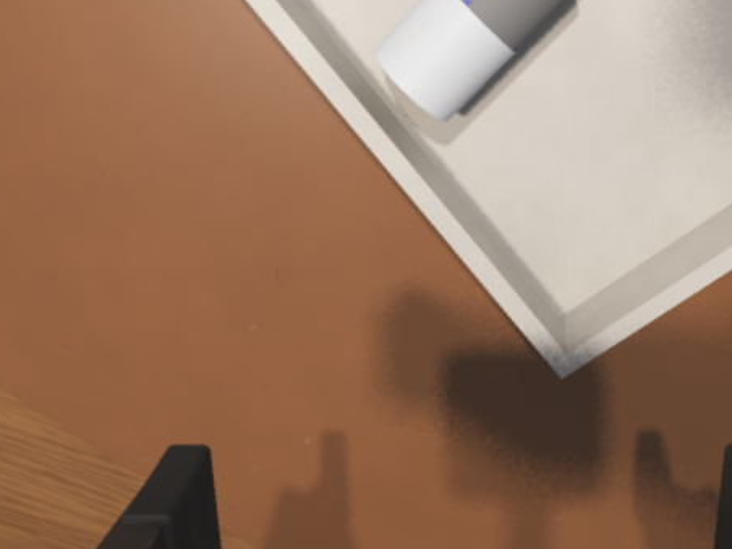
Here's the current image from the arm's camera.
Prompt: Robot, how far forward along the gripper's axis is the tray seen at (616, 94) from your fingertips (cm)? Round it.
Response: 12 centimetres in the pointing direction.

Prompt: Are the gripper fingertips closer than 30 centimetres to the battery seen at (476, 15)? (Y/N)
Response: Y

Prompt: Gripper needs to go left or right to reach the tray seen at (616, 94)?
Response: Easy: right.

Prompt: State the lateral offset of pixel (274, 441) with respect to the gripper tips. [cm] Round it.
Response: Roughly 8 centimetres to the left for pixel (274, 441).

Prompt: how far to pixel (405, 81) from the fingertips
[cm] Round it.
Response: Around 12 centimetres to pixel (405, 81).

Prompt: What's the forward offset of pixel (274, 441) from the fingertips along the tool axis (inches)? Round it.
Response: Close to 5 inches.

